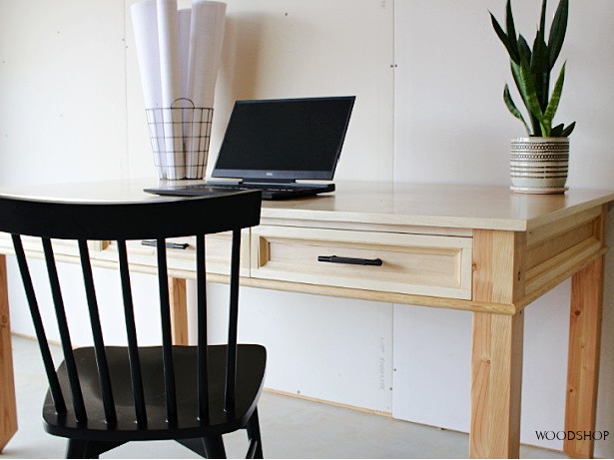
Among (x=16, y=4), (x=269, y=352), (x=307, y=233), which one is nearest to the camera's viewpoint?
(x=307, y=233)

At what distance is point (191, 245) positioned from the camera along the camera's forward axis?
1710 mm

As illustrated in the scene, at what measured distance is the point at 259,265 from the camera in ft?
5.22

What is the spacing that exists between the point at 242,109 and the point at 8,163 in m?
1.47

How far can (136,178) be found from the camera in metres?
2.61

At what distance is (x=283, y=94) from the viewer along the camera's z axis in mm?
2362

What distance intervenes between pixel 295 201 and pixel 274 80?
0.81m

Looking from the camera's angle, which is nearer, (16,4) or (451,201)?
(451,201)

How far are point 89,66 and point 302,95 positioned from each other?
3.07ft

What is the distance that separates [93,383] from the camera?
1358 millimetres

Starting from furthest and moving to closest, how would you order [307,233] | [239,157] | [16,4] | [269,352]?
[16,4]
[269,352]
[239,157]
[307,233]

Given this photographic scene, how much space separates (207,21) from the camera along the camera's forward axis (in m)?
2.23

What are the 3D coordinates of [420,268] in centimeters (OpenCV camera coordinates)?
(22, 7, 142)

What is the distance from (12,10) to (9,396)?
165 centimetres

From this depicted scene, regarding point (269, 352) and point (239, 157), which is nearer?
point (239, 157)

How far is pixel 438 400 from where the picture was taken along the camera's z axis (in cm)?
221

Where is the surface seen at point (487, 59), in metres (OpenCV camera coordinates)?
(0.48, -0.46, 2.02)

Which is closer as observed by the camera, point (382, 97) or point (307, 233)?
point (307, 233)

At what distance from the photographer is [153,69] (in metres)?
2.25

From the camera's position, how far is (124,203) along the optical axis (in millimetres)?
1076

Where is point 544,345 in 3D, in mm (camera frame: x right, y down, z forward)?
(644, 314, 2044)

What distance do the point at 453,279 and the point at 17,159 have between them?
225cm

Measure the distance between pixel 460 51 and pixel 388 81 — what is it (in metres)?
0.23
